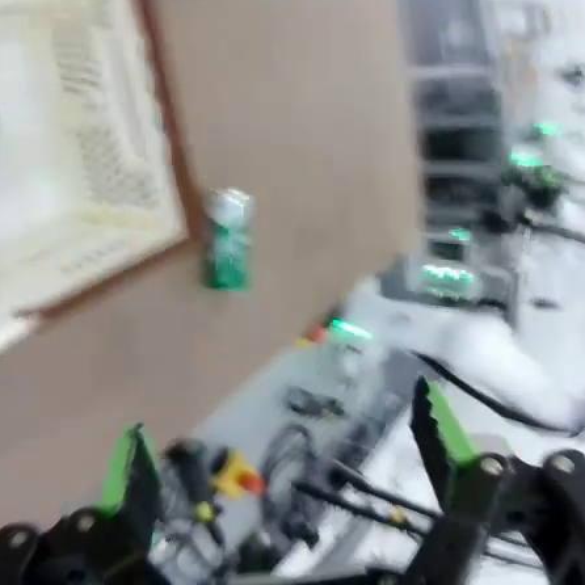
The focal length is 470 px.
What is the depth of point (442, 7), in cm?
294.3
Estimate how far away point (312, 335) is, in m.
0.958
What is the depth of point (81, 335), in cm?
52.5
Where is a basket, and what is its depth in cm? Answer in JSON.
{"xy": [70, 201], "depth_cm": 48.3}
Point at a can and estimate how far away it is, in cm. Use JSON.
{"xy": [230, 205], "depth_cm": 60.3}
